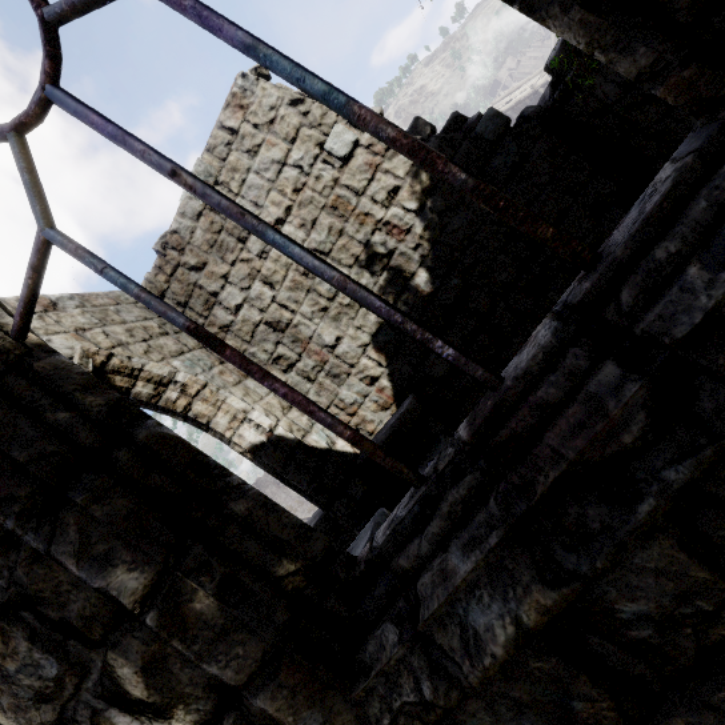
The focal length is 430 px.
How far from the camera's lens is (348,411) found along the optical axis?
6.92 meters

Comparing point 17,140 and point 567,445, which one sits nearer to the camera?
point 567,445

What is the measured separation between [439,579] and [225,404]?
15.4 ft

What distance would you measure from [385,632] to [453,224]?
578cm

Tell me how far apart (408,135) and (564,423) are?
0.77 metres

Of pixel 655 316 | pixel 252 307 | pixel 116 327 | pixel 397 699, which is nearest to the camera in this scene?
pixel 655 316

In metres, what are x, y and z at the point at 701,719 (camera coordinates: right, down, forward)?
(0.80, 0.84, 1.02)

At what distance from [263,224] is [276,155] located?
589 centimetres

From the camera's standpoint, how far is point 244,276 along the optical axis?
6.73 m

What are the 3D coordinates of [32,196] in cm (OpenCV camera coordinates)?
(-98, -49, 123)

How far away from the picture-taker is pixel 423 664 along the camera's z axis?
3.53ft

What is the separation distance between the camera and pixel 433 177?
605 cm

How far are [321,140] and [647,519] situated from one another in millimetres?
6439

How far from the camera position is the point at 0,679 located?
140cm

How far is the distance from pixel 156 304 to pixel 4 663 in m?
1.37

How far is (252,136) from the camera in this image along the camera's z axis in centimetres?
630

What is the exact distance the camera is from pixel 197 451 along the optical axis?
1.39 meters

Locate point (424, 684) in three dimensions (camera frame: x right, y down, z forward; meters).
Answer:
(0.15, 0.82, 1.07)

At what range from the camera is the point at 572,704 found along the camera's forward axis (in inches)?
42.0

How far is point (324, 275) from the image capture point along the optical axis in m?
1.15

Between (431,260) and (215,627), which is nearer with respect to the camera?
(215,627)

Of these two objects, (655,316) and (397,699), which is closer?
(655,316)

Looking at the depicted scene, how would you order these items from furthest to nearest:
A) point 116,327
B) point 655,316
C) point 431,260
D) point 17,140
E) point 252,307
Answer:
1. point 252,307
2. point 431,260
3. point 116,327
4. point 17,140
5. point 655,316
